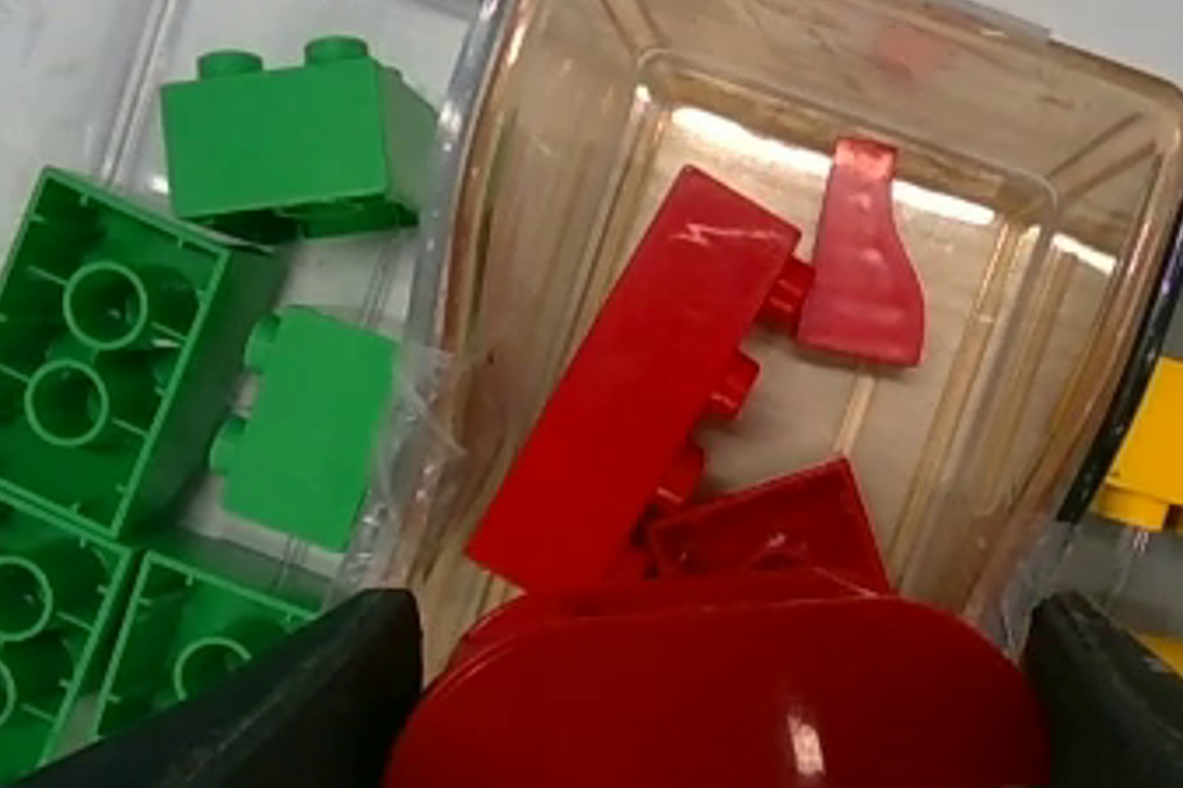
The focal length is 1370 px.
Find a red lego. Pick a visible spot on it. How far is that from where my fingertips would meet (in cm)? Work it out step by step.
Where the fingertips would meet: pixel (705, 626), depth ~ 14.9 cm
Red lego: pixel (610, 450), depth ~ 19.1 cm
Forward = object depth - fingertip depth = 19.1 - 14.9 = 4.2 cm
Right of the fingertips ~ -1.5 cm
Down from the fingertips ~ -2.0 cm
Total distance = sqrt(forward**2 + right**2 + down**2) = sqrt(4.2**2 + (-1.5)**2 + (-2.0)**2) = 4.9 cm
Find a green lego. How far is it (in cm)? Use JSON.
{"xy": [106, 362], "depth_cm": 20.7}
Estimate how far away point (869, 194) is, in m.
0.207
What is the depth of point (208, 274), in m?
0.210
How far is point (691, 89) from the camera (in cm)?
22.0
